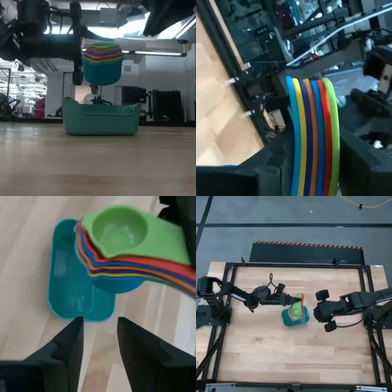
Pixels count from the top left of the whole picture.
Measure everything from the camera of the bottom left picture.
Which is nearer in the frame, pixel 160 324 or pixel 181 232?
pixel 181 232

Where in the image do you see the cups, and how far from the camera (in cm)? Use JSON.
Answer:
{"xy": [120, 234], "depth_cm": 16.4}

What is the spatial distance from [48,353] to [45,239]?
0.280 meters

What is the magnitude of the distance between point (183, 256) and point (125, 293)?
0.222 m

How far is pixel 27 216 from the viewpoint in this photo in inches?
11.55

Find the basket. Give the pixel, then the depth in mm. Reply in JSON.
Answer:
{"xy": [73, 297], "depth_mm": 309}

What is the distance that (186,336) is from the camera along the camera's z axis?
42.6 cm

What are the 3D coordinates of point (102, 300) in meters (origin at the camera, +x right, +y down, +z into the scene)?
(0.007, 0.012, 0.305)

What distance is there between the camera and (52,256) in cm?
27.2

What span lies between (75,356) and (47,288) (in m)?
0.242

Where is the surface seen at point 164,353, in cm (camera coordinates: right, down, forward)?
(2.3, 2.1, 6.4)

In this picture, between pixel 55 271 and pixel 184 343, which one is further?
pixel 184 343

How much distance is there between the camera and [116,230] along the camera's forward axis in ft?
0.544

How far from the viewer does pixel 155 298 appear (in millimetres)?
400

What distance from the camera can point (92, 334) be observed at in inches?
12.53

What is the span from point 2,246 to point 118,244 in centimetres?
20.4

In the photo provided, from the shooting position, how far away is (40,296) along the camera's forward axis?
0.284 m

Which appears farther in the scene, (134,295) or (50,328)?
(134,295)

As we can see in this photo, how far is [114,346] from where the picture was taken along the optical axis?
0.335m
